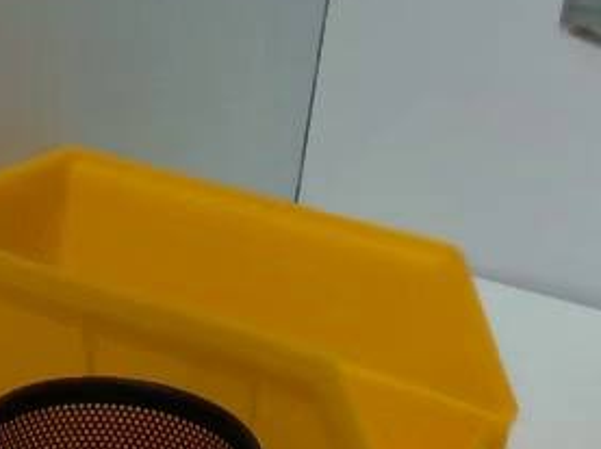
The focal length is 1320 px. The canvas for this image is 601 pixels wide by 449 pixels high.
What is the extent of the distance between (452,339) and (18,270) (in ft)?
0.59

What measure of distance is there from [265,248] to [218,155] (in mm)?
210

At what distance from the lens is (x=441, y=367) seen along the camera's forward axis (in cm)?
53.9

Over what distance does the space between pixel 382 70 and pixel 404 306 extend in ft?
1.16

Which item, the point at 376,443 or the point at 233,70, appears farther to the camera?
the point at 233,70

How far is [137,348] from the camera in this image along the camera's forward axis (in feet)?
1.44

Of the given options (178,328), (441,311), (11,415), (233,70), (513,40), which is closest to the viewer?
(11,415)

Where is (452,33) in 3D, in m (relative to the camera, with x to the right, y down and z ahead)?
(0.094, -0.120, 0.846)

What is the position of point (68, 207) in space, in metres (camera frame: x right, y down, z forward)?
(-0.103, -0.008, 0.581)

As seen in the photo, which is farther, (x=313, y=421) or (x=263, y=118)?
(x=263, y=118)

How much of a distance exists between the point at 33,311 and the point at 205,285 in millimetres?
128

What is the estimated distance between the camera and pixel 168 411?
1.332 ft

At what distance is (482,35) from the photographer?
2.761ft

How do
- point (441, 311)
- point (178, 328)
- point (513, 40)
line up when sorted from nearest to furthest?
point (178, 328) < point (441, 311) < point (513, 40)

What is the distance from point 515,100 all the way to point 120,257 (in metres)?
0.35

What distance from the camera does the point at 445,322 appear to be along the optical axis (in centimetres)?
53.4

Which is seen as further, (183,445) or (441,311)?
(441,311)

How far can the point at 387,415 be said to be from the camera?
0.55 meters

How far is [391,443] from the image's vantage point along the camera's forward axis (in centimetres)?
54.7

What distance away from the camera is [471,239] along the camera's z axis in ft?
2.90

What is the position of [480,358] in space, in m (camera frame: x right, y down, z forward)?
(0.069, 0.052, 0.533)

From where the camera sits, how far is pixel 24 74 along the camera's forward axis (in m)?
0.54

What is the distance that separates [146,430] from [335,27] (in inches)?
19.78
